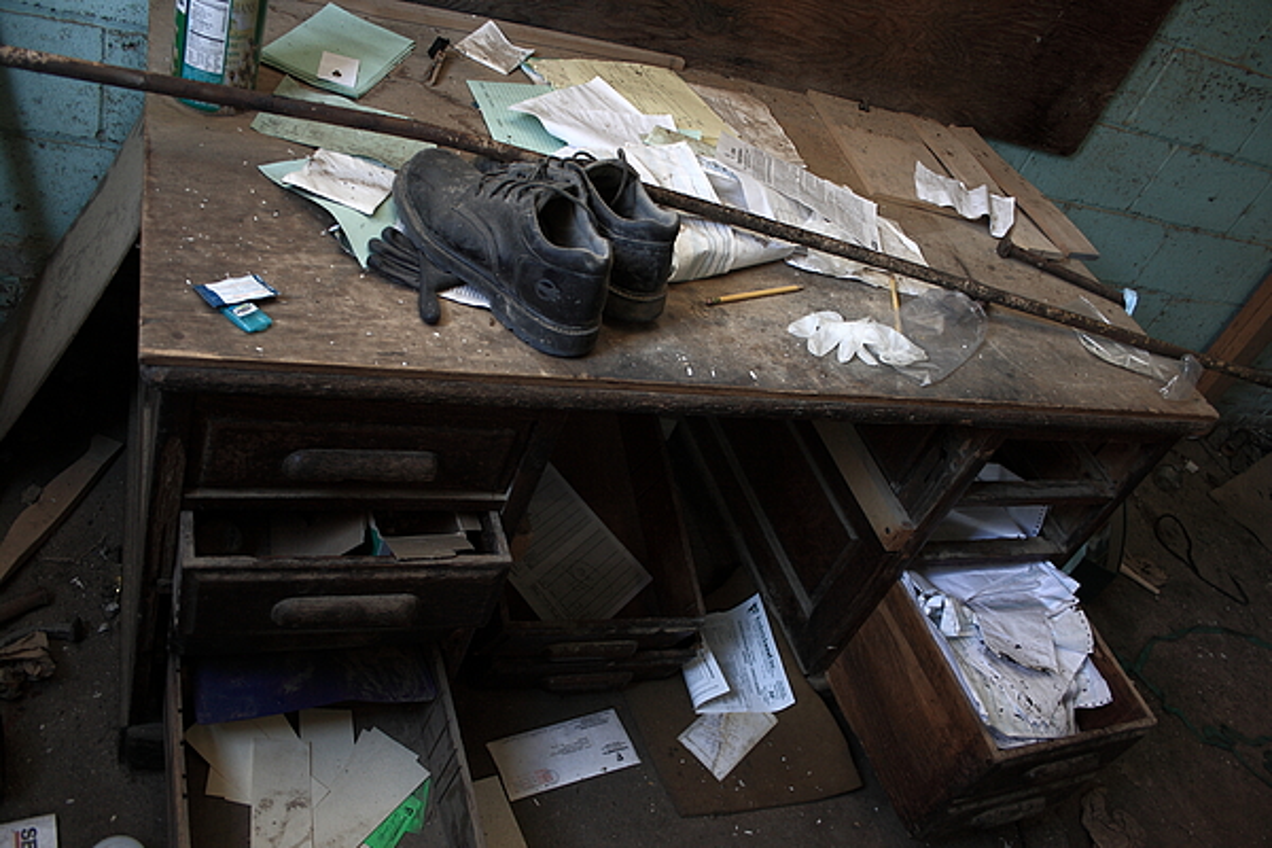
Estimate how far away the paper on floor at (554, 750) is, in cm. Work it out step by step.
Edge pixels: (497, 773), (628, 734)
Real size parallel to the image plane ≈ 24.9 cm
Size in pixels = √((628 − 497)² + (773 − 734)²) = 137 px
Focal length ≈ 860 px
Distance from the camera = focal length × real size ÷ size in pixels = 860 × 24.9 ÷ 137 = 156.3 cm
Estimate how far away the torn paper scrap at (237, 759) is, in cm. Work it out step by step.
Edge pixels: (185, 738), (297, 738)
Real size parallel to the image plane ≈ 15.4 cm
Size in pixels = 297 − 185 = 112 px
Distance from the camera = focal length × real size ÷ size in pixels = 860 × 15.4 ÷ 112 = 118.2 cm
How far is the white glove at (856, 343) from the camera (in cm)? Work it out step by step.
Edge pixels: (787, 328), (927, 355)
Real size parallel to the image plane ≈ 20.3 cm
Size in pixels = √((927 − 787)² + (355 − 328)²) = 143 px
Distance from the camera = focal length × real size ÷ size in pixels = 860 × 20.3 ÷ 143 = 122.1 cm
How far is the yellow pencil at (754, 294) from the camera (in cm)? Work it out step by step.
Edge pixels: (705, 302), (803, 287)
Real size parallel to the image plane ≈ 14.3 cm
Size in pixels = √((803 − 705)² + (302 − 287)²) = 99 px
Distance from the camera = focal length × real size ÷ size in pixels = 860 × 14.3 ÷ 99 = 124.2 cm
